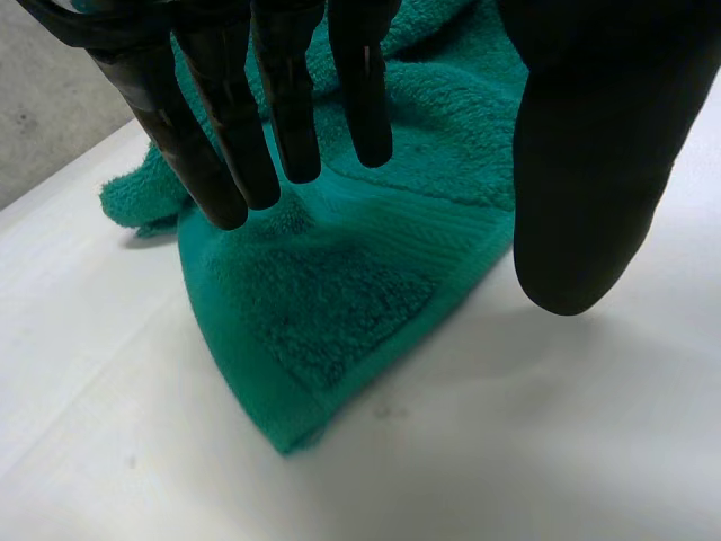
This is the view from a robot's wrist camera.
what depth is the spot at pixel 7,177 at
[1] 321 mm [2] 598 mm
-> 2
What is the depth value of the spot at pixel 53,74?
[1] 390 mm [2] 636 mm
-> 2
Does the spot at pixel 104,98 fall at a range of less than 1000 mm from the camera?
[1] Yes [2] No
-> 1
